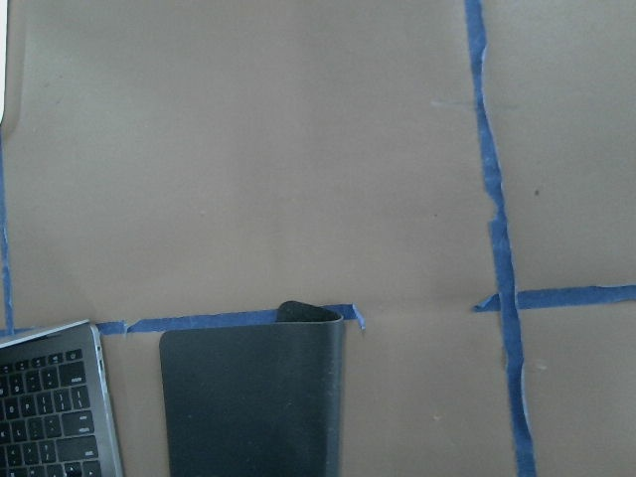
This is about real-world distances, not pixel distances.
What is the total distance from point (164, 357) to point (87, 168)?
0.531 ft

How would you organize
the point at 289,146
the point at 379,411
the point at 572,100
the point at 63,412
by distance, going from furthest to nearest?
the point at 63,412 → the point at 289,146 → the point at 379,411 → the point at 572,100

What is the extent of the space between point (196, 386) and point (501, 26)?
300 millimetres

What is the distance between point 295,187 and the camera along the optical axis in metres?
0.303

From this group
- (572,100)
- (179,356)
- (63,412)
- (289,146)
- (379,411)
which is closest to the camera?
(572,100)

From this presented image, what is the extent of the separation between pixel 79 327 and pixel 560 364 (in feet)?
1.082

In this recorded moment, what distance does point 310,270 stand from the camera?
297 mm

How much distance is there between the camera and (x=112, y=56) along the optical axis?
1.178ft

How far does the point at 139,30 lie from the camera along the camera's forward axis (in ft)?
1.151

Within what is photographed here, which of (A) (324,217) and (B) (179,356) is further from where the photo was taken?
(B) (179,356)

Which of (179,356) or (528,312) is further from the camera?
(179,356)

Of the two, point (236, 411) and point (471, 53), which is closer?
point (471, 53)

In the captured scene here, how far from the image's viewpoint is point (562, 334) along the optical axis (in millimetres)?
246

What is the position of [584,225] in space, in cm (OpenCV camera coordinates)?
(14.1, -0.6, 24.4)

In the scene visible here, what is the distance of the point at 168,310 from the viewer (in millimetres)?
334

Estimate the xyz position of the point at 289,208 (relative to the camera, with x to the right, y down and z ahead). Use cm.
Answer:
(-2.0, -1.9, 30.4)

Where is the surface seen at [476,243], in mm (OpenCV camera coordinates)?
(90, 4, 263)

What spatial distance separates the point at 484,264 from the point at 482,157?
6.1cm

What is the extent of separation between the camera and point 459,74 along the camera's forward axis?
26.8cm

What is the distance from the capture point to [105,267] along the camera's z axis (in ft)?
1.166

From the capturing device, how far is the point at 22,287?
15.20 inches

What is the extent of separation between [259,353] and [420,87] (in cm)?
19.7
